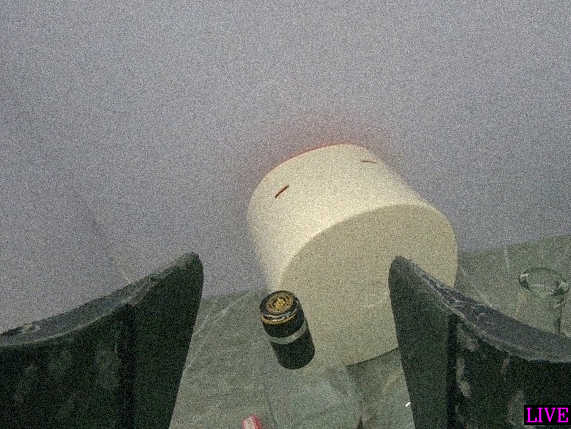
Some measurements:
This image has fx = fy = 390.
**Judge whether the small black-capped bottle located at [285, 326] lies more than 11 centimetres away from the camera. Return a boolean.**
True

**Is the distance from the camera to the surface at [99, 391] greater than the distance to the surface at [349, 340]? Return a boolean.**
False

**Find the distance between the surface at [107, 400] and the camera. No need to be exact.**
8 centimetres.

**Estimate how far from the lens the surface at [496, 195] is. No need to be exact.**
59 centimetres.

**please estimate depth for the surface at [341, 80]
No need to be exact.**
51 centimetres.

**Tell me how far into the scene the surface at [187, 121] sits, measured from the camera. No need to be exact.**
55 centimetres.

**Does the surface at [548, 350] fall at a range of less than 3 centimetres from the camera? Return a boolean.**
False

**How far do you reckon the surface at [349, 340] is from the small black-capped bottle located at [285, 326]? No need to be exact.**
24 centimetres.

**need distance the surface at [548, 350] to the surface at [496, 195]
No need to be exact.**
61 centimetres.

